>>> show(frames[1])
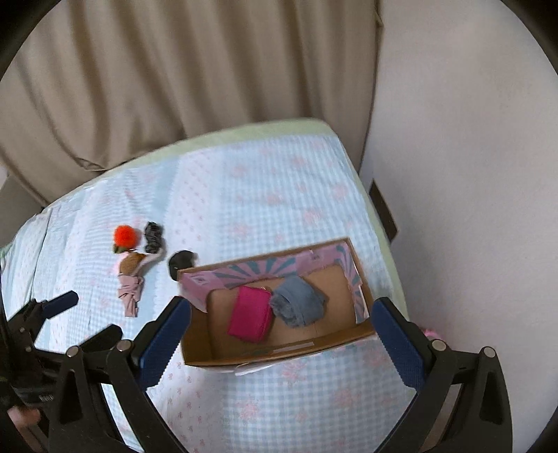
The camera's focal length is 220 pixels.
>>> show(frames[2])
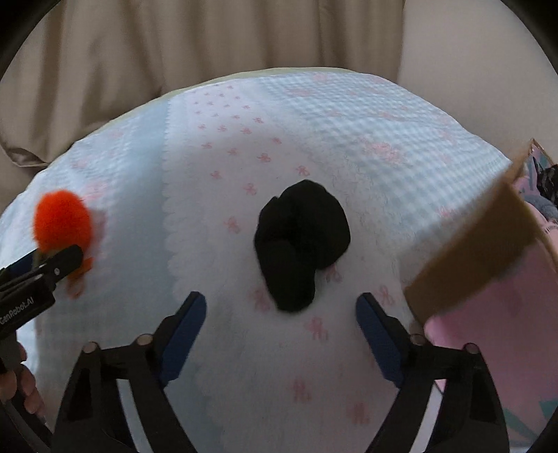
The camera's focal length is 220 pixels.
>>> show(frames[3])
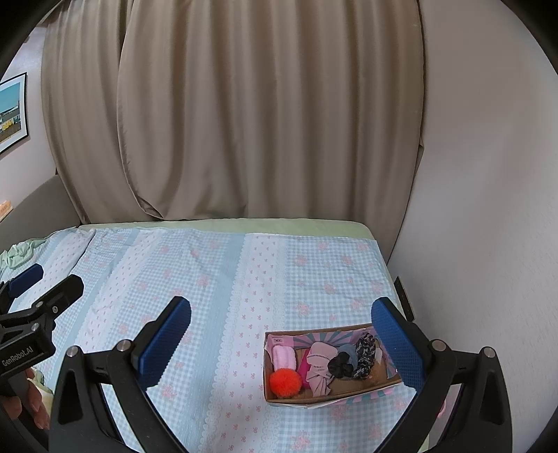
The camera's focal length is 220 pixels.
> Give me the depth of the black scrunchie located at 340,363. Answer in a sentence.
The distance between the lens and the black scrunchie located at 340,363 is 39.0 centimetres.
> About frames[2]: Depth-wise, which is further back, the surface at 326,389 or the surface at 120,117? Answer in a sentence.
Of the pair the surface at 326,389 and the surface at 120,117, the one farther out is the surface at 120,117.
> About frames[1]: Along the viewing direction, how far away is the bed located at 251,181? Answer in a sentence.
The bed located at 251,181 lies at roughly 55.5 centimetres from the camera.
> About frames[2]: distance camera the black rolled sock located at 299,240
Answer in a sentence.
In camera coordinates, the black rolled sock located at 299,240 has a depth of 11.3 centimetres.
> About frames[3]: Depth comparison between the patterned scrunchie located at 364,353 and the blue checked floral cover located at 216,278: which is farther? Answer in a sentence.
For the patterned scrunchie located at 364,353 versus the blue checked floral cover located at 216,278, the deeper object is the blue checked floral cover.
